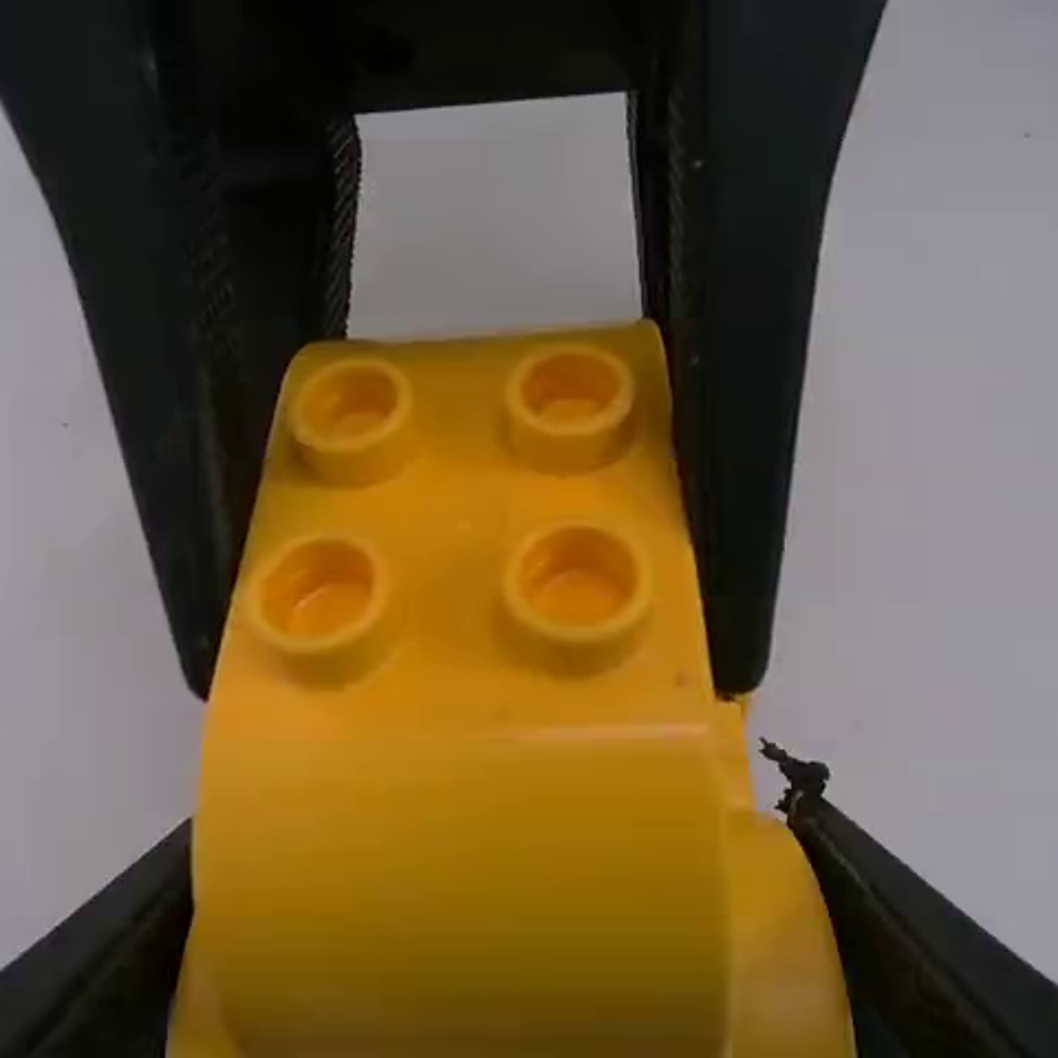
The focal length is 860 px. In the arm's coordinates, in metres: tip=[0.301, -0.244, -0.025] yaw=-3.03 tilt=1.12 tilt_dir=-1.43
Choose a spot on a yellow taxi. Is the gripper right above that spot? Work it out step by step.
Yellow taxi: at (452, 862)
Spot straight below the gripper: (508, 849)
Offset right in the image: about -0.001 m
Offset up in the image: about -0.013 m
Image right, in the arm's axes = (cos(yaw), sin(yaw)) = (cos(-3.03), sin(-3.03)) = (-0.994, -0.111)
Image up, in the arm's axes = (-sin(yaw), cos(yaw)) = (0.111, -0.994)
Move = offset right * image right + offset up * image up = -0.001 * (-0.994, -0.111) + (-0.013) * (0.111, -0.994) = (0.000, 0.013) m
New position = tip + move = (0.301, -0.244) + (0.000, 0.013) = (0.301, -0.231) m
Distance to move = sqrt(0.000^2 + 0.013^2) = 0.013 m
Lined up (within 0.02 m)? 0.013 < 0.02, so yes
